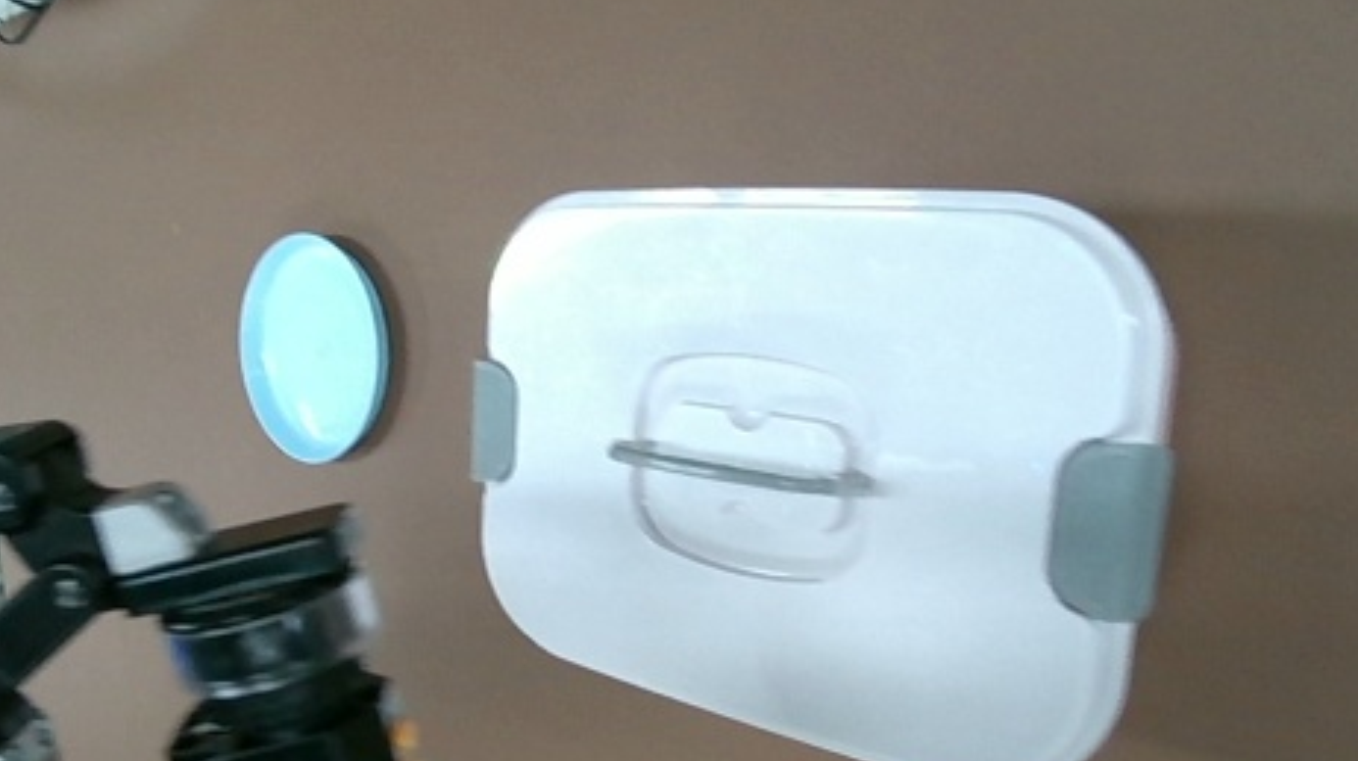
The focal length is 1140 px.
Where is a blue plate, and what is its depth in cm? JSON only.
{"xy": [315, 342], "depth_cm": 92.0}
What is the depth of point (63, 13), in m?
1.151
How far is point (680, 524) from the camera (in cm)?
53.3
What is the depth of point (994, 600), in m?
0.437
